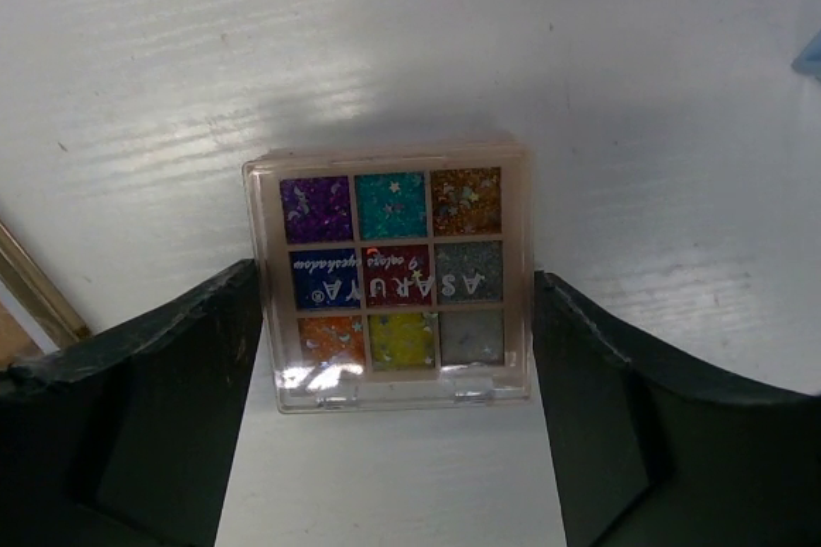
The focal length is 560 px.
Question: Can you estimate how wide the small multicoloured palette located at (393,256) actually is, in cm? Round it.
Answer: roughly 7 cm

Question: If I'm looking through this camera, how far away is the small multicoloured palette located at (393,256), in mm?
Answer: About 142 mm from the camera.

